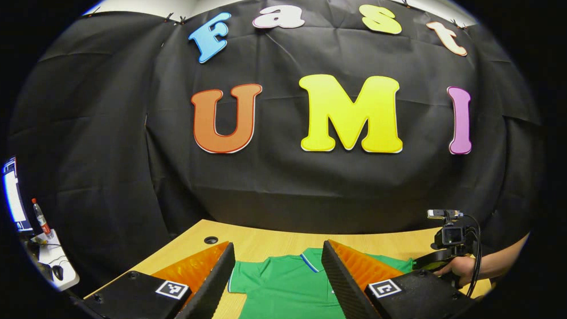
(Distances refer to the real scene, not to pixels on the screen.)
**How far does the point at (182, 224) sit from the point at (366, 105)?**
The straight-line distance between the point at (366, 105) and the point at (182, 224) is 976 millimeters.

**What's the range from the camera to the point at (182, 224)?**
The depth of the point at (182, 224) is 748 millimeters.

**What's the distance to the point at (366, 105) from the camera position?**
The distance between the lens and the point at (366, 105) is 519 millimeters.

**The point at (321, 250) or the point at (201, 156): which one is farther away from the camera?**
As for the point at (321, 250) and the point at (201, 156), the farther away is the point at (201, 156).

**Tell me if the point at (178, 249) is beyond 200 millimeters from the camera.**
Yep

**Tell me the distance between the point at (201, 156) and the point at (321, 250).**
A string stretched from the point at (201, 156) to the point at (321, 250) would measure 593 millimeters.

